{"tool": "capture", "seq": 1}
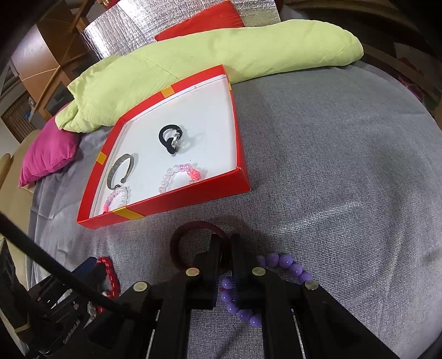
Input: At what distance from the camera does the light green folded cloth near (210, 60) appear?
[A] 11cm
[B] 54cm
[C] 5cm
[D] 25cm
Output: [D]
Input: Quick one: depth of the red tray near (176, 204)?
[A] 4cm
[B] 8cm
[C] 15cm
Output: [C]
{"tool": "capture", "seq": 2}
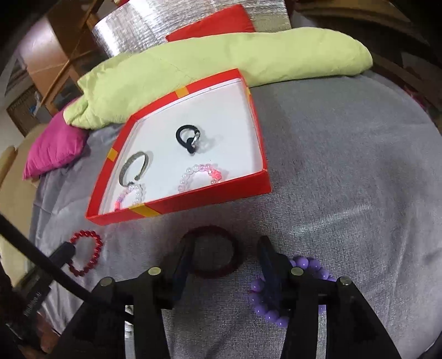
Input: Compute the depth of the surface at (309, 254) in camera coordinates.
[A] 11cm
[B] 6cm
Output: [A]
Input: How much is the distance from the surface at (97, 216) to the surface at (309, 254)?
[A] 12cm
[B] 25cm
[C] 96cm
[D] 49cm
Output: [B]
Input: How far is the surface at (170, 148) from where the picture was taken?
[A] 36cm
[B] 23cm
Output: [B]
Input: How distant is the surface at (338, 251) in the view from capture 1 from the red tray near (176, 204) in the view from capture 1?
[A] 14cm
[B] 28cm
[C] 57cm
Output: [A]
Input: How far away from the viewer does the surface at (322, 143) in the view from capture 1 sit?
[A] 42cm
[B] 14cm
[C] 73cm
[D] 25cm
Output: [B]
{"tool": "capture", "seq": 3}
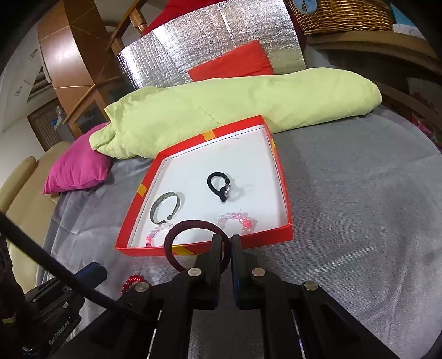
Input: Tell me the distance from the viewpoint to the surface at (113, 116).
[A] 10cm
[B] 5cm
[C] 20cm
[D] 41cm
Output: [D]
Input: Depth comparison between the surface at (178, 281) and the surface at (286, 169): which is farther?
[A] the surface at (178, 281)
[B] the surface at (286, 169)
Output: [B]
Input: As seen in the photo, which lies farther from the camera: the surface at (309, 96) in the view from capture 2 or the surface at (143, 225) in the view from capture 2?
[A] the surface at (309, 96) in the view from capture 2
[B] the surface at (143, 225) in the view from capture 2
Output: [A]
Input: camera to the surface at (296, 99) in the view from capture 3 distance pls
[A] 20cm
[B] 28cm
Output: [B]
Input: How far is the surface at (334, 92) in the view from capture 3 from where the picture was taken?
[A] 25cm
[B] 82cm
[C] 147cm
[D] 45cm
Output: [A]
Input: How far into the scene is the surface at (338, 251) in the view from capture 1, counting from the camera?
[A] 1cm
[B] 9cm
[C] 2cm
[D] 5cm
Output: [B]
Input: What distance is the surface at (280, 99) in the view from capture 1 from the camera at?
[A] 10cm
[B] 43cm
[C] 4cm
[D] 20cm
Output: [D]
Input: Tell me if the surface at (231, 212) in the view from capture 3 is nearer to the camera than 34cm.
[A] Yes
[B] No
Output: [A]
